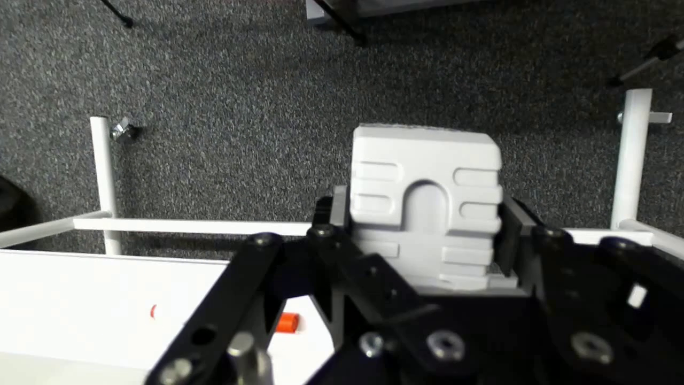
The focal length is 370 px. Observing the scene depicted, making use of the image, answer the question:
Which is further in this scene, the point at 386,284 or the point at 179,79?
the point at 179,79

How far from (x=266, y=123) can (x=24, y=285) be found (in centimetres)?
69.8

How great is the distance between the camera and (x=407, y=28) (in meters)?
0.882

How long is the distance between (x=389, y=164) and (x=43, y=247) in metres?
1.489

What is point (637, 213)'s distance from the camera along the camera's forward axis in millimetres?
830

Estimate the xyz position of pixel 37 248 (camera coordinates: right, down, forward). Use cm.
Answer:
(-100.9, 19.2, 123.4)

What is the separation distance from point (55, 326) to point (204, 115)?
76.9cm

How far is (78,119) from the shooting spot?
1.125 metres

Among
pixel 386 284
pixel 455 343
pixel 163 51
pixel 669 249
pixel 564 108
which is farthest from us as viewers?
pixel 163 51

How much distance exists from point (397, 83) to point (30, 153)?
1181 millimetres

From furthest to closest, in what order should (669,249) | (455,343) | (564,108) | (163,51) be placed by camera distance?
(163,51) > (564,108) > (669,249) > (455,343)

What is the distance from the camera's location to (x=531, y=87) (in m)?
0.842

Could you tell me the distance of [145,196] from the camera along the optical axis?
111.1cm

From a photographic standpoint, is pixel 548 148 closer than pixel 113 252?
Yes

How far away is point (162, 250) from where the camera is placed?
1127mm

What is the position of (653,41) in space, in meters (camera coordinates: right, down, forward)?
(0.675, -0.321, 0.781)

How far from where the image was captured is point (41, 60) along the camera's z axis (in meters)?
1.125

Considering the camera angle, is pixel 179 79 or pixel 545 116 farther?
pixel 179 79

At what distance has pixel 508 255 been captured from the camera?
14.4 centimetres

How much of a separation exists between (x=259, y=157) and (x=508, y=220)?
91.4 cm

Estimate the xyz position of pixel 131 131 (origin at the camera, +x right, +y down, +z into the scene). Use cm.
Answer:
(-60.4, -17.9, 107.8)

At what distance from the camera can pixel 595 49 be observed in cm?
80.5

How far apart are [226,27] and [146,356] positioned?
35.08 inches
